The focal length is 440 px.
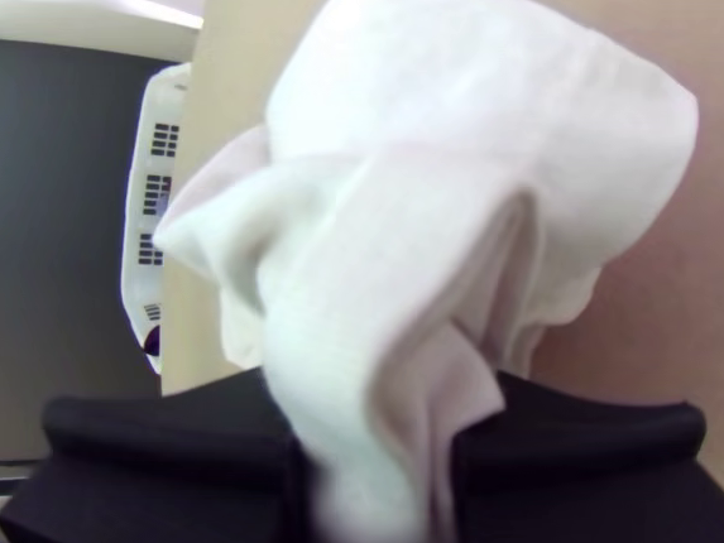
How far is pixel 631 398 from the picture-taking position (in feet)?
0.472

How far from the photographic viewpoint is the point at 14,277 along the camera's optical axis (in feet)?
3.847

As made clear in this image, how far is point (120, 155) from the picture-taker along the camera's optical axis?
132.4cm

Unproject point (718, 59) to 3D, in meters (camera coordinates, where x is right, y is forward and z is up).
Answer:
(0.134, 0.106, 0.076)

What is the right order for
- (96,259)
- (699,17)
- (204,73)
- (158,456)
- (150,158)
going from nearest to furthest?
(158,456)
(699,17)
(204,73)
(150,158)
(96,259)

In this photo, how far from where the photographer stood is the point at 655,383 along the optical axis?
0.447 ft

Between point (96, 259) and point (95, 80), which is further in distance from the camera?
point (96, 259)

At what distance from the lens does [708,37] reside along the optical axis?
107 millimetres

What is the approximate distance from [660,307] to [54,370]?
1805 millimetres

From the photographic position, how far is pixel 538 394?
60mm

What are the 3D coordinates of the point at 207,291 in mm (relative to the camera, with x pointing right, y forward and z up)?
(-178, 480, -25)

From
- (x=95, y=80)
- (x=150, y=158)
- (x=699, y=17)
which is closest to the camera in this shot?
(x=699, y=17)

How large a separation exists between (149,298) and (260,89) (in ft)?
2.556

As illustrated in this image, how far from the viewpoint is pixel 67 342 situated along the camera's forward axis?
1350 millimetres

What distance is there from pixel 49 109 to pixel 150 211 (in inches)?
27.18

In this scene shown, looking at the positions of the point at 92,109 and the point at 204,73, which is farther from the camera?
the point at 92,109

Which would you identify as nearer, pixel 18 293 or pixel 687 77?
pixel 687 77

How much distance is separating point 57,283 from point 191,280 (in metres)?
1.155

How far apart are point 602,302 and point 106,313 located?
5.440 feet

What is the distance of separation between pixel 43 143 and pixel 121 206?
380 millimetres

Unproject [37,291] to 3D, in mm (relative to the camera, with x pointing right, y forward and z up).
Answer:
(-1164, 1238, -98)

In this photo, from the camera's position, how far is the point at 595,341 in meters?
0.157

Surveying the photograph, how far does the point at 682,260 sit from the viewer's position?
0.128 metres
